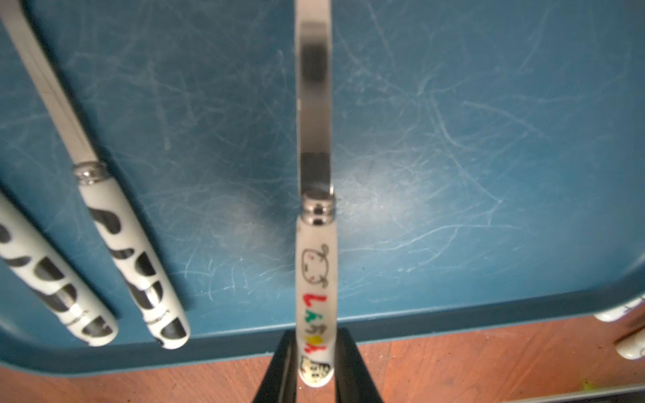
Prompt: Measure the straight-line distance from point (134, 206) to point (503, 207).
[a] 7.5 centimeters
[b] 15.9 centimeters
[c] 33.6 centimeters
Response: b

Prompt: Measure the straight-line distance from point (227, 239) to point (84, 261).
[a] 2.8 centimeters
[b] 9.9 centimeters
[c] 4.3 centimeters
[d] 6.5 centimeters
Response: d

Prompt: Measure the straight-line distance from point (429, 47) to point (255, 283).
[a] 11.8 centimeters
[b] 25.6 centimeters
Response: a

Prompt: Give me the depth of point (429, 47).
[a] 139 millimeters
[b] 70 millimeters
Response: b

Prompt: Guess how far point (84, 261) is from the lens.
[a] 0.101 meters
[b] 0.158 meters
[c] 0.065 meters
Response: a

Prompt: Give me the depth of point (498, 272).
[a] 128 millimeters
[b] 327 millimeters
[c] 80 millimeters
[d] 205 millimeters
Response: a

